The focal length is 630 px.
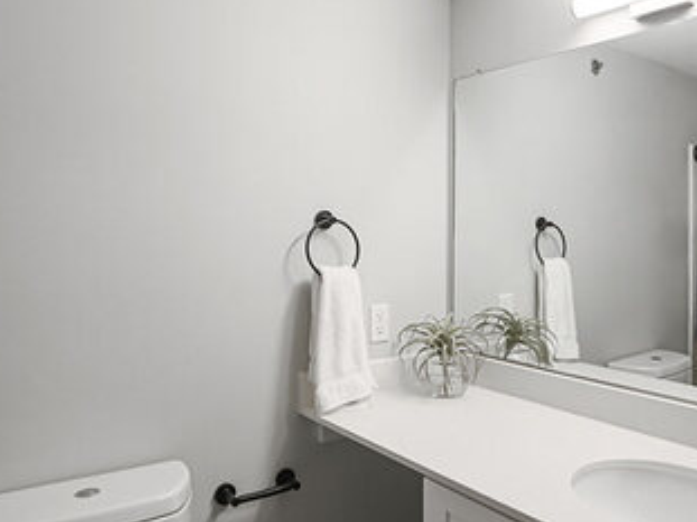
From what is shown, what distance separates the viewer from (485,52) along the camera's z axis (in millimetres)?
2106

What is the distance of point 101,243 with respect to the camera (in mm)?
1670

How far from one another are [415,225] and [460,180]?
0.24 metres

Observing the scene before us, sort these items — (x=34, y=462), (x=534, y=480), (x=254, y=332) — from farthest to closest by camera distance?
(x=254, y=332) → (x=34, y=462) → (x=534, y=480)

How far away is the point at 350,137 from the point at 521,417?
39.5 inches

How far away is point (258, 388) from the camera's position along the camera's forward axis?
190 centimetres

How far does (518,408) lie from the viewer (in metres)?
1.86

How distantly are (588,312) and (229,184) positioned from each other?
1.10 metres

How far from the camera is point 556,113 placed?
74.4 inches

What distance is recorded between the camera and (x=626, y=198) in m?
1.68

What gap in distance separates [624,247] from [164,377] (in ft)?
4.26

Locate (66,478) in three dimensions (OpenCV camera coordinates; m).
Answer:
(-0.66, 0.51, 1.63)

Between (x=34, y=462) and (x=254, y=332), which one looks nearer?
(x=34, y=462)

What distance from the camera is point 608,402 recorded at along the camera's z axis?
5.53 feet

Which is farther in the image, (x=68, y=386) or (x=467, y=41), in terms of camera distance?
(x=467, y=41)

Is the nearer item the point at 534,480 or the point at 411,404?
the point at 534,480

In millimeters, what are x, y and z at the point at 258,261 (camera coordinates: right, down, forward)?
(-246, -3, 1891)

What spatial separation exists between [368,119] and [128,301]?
0.91 m

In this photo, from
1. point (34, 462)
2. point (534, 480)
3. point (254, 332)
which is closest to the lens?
point (534, 480)

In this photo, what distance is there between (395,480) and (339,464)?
243 mm

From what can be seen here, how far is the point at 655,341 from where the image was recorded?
1.62 metres

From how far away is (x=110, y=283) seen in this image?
169cm

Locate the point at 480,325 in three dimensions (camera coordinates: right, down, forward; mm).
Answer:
(461, 219, 2123)
